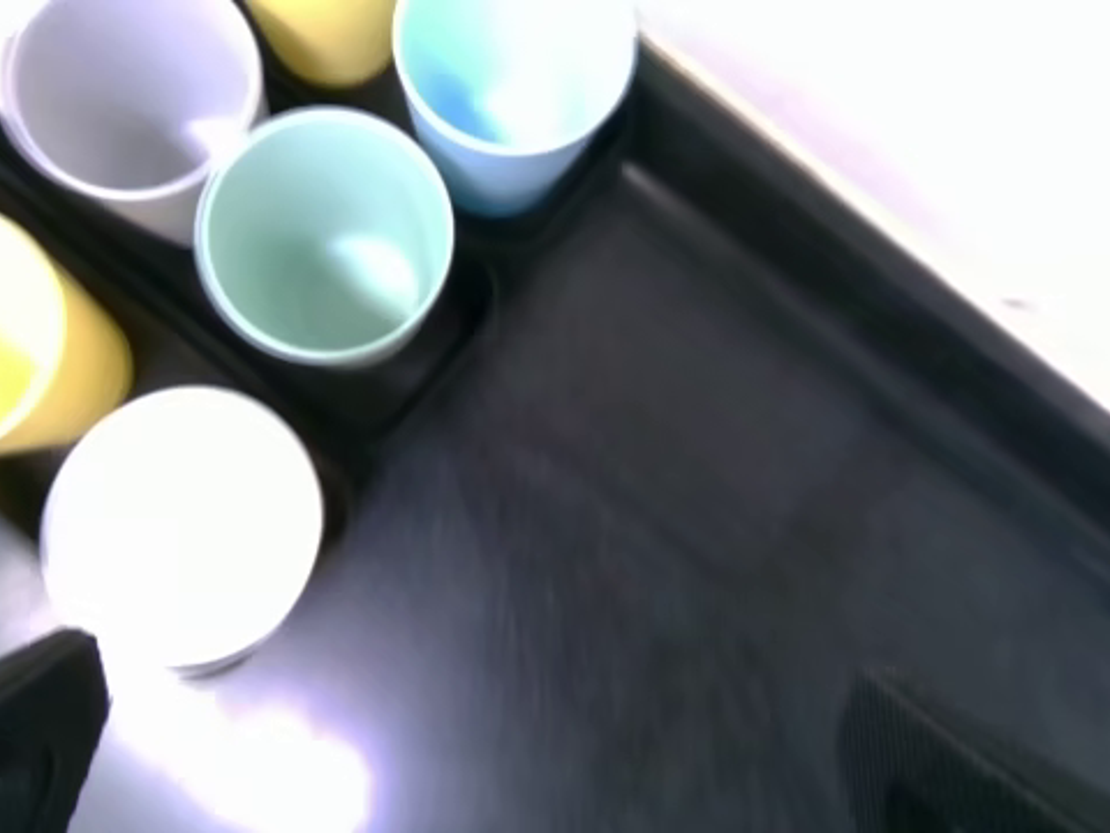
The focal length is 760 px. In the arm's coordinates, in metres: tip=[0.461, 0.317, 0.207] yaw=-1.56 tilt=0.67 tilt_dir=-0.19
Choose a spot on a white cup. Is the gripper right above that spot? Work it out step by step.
White cup: at (128, 72)
Spot straight below the gripper: (438, 530)
Error right in the image ~ -0.104 m
Error up in the image ~ 0.154 m
Image right, in the arm's axes = (cos(yaw), sin(yaw)) = (cos(-1.56), sin(-1.56)) = (0.011, -1.000)
Image up, in the arm's axes = (-sin(yaw), cos(yaw)) = (1.000, 0.011)
Move = error right * image right + error up * image up = -0.104 * (0.011, -1.000) + 0.154 * (1.000, 0.011) = (0.153, 0.106) m
New position = tip + move = (0.461, 0.317) + (0.153, 0.106) = (0.614, 0.423) m
Distance to move = sqrt(0.153**2 + 0.106**2) = 0.186 m
Lined up (within 0.02 m)? 0.186 >= 0.02, so no
